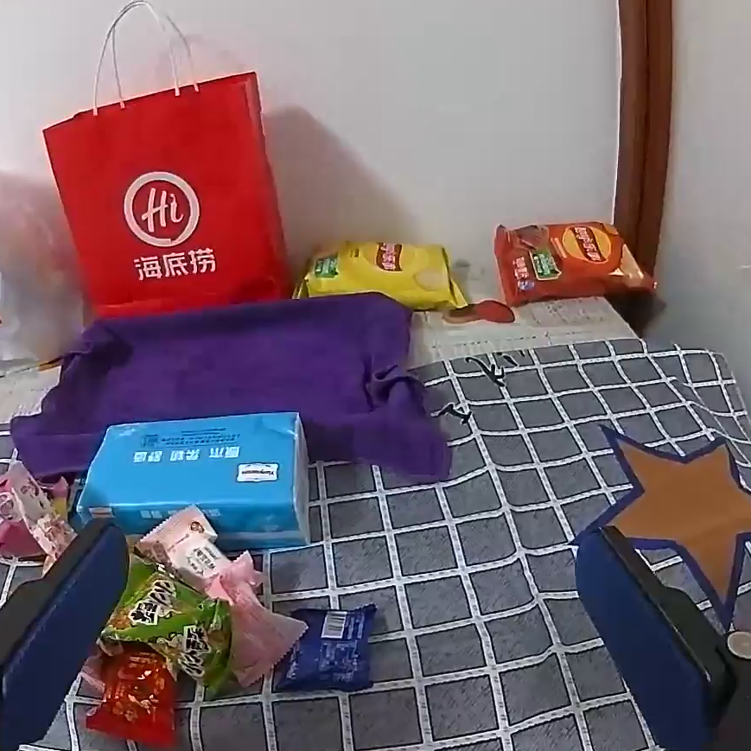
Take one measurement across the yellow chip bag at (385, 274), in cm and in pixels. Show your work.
True span ≈ 16.3 cm
Opposite edges: (307, 270), (452, 279)
Span in pixels = √((452 - 307)² + (279 - 270)²) = 145 px
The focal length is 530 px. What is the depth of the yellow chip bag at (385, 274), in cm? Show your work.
Depth = focal length × true span / span in pixels = 530 × 16.3 / 145 = 59.6 cm
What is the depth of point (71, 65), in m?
0.501
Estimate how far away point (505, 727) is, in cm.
23.3
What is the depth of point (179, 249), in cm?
53.5
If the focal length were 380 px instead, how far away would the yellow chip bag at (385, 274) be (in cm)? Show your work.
Depth = focal length × true span / span in pixels = 380 × 16.3 / 145 = 42.7 cm
